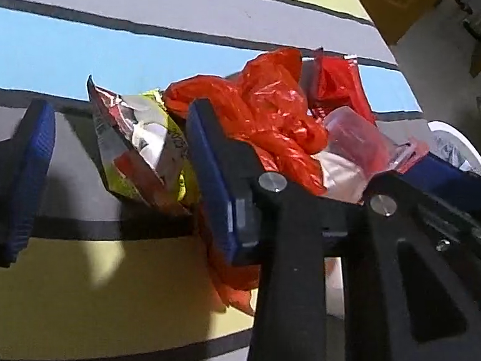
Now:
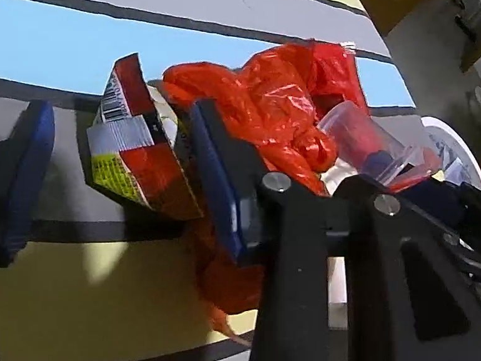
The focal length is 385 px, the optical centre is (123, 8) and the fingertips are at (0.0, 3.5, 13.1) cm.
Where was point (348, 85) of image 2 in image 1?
[353, 93]
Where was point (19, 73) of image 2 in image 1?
[46, 86]
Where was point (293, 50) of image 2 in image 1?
[285, 54]
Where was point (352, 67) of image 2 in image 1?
[356, 75]
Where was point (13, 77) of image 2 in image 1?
[42, 90]
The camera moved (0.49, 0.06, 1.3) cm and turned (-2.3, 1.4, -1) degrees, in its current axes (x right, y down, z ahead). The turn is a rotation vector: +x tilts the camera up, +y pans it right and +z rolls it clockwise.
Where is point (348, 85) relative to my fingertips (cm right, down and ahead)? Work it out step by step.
Same point in image 1: (353, 93)
Lens distortion: too large to triangulate
Depth by eye ≈ 20.9 cm
Right of the camera ≈ 14.1 cm
Down from the camera ≈ 4.9 cm
From the fingertips = (right, down, depth) − fingertips = (14.1, 4.9, 20.9) − (0.0, 3.5, 13.1) = (14.1, 1.4, 7.8) cm
Between the fingers? no
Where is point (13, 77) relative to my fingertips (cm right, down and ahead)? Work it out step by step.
Same point in image 1: (42, 90)
Lens distortion: too large to triangulate
Depth by eye ≈ 14.0 cm
Right of the camera ≈ -4.2 cm
Down from the camera ≈ 2.6 cm
From the fingertips = (right, down, depth) − fingertips = (-4.2, 2.6, 14.0) − (0.0, 3.5, 13.1) = (-4.2, -0.9, 0.9) cm
Between the fingers? maybe
